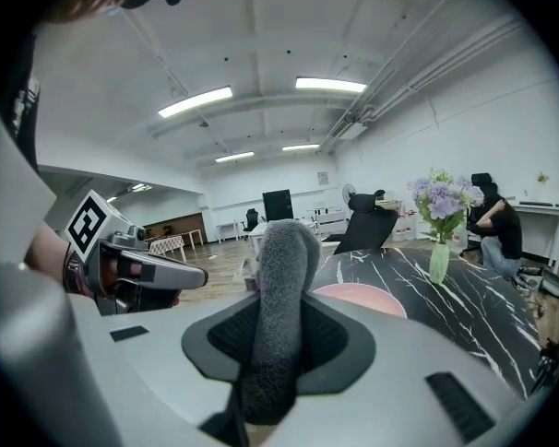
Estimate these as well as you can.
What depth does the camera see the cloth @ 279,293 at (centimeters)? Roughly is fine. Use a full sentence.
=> The cloth @ 279,293 sits 9 cm from the camera.
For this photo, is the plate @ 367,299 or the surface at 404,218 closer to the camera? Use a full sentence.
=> Between the plate @ 367,299 and the surface at 404,218, the one more in the foreground is the plate @ 367,299.
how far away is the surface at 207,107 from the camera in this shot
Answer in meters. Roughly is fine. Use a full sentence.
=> The camera sees the surface at 207,107 at a depth of 2.23 m.
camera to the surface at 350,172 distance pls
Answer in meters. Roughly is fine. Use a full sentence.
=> The surface at 350,172 appears at a camera distance of 4.51 m.
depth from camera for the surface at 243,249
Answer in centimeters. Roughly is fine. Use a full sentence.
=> The camera sees the surface at 243,249 at a depth of 402 cm.
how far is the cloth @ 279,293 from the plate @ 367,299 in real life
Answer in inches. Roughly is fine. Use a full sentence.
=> The cloth @ 279,293 lies at a distance from the plate @ 367,299 of about 14 in.
